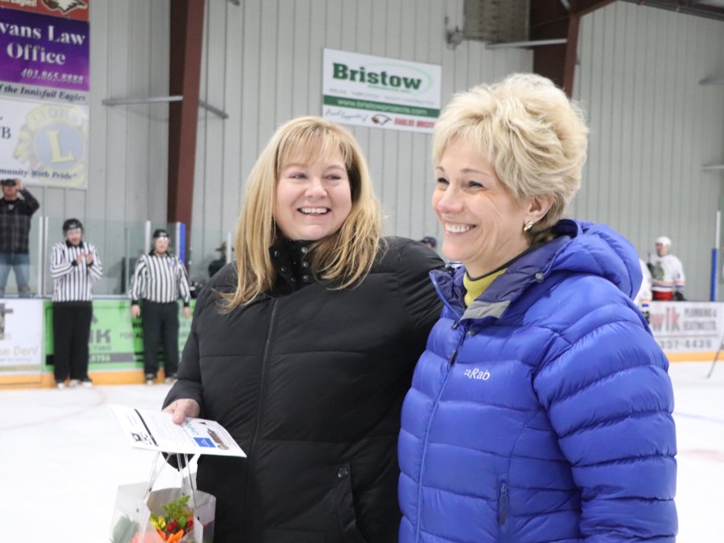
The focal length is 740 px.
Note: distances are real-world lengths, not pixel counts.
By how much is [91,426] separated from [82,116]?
18.2 feet

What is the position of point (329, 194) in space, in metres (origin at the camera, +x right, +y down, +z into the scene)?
(-0.07, -0.16, 1.50)

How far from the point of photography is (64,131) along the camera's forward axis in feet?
30.8

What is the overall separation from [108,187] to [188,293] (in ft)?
9.06

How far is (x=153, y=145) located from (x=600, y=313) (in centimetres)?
989

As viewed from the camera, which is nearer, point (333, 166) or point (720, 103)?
point (333, 166)

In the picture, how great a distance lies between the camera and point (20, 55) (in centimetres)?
904

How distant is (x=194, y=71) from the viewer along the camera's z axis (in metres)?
9.62

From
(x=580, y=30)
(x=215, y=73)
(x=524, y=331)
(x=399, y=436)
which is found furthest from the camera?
(x=580, y=30)

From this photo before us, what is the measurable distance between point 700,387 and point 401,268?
7.77 metres

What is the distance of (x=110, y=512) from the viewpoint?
334 centimetres

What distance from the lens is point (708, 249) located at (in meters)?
15.2

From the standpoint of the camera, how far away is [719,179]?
50.3 ft

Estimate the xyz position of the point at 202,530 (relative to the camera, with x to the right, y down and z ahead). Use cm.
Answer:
(-28, 45, 127)

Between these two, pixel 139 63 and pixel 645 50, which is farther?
pixel 645 50

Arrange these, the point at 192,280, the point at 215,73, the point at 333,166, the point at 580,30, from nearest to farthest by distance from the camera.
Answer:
the point at 333,166 → the point at 192,280 → the point at 215,73 → the point at 580,30

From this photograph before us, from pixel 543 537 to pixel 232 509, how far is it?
66 centimetres

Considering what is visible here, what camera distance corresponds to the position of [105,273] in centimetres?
786

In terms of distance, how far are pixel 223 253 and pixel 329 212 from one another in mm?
7813

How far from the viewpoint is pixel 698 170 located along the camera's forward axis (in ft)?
49.8

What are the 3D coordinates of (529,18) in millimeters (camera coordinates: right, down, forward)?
(2970, -4503, 13145)

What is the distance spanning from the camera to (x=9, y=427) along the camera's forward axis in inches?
206

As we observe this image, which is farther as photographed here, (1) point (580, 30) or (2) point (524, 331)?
(1) point (580, 30)
